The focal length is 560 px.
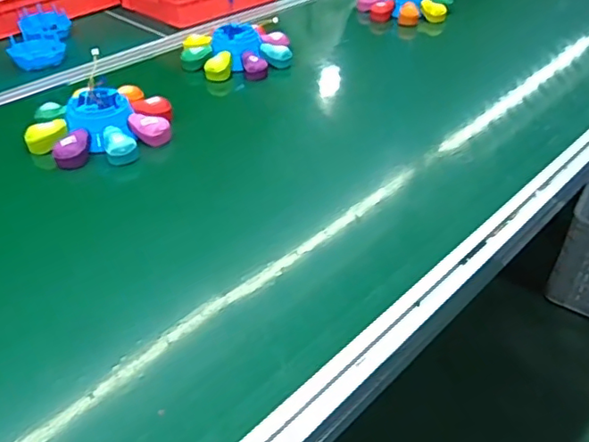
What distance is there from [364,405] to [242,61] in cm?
79.4

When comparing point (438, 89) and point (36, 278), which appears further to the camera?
point (36, 278)

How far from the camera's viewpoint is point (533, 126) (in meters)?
1.006

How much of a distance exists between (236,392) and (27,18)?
1.129 m

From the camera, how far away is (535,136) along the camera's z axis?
96.7 centimetres

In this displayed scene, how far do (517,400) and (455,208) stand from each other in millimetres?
984

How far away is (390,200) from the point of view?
79.7 centimetres

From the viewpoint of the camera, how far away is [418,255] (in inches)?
27.04

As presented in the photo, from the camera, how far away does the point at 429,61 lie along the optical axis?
1505 millimetres

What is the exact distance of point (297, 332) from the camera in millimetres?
597

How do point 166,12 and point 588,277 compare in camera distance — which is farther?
point 588,277

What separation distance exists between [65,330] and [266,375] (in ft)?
5.512

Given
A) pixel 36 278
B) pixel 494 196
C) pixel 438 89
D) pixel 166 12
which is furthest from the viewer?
pixel 36 278

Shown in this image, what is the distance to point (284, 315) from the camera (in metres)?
0.619

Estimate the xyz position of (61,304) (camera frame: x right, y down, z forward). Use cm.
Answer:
(-84.3, 30.2, 201.8)

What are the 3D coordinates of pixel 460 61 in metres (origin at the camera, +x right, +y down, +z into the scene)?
(0.464, -0.444, 1.556)

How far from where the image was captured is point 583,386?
151.5 cm

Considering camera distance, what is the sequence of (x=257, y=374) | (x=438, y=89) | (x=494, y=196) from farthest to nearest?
(x=438, y=89)
(x=494, y=196)
(x=257, y=374)

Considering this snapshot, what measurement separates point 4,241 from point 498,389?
1662mm

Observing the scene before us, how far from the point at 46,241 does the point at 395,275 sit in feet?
5.225

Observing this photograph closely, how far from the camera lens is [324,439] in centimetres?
55.0

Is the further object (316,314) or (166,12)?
(166,12)

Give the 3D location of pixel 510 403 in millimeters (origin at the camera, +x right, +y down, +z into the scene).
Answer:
(579, 490, 1499)
